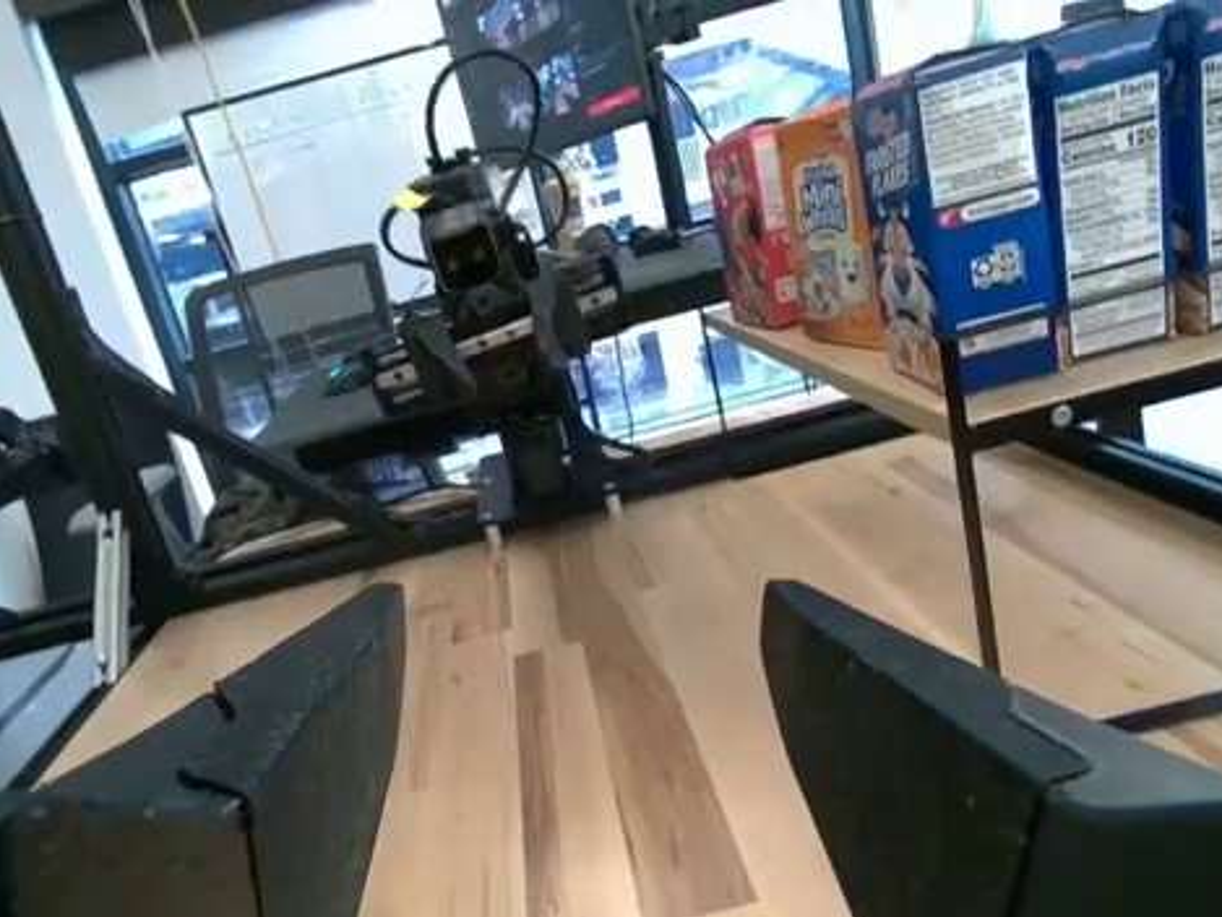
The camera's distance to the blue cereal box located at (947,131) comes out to 11.9 inches.
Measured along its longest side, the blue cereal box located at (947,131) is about 4.8 inches.
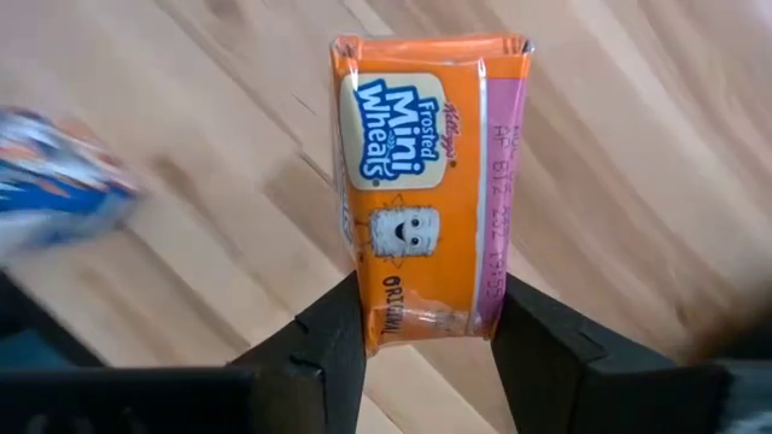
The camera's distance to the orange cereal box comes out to 3.0 inches.
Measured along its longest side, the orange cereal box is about 2.6 inches.
